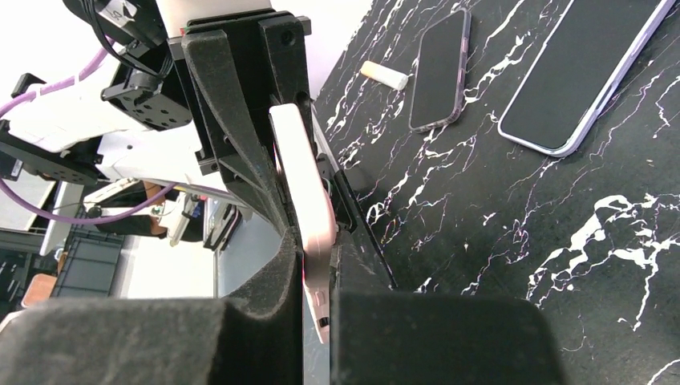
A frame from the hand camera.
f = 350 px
depth to the phone at pixel (603, 31): 27.5 cm
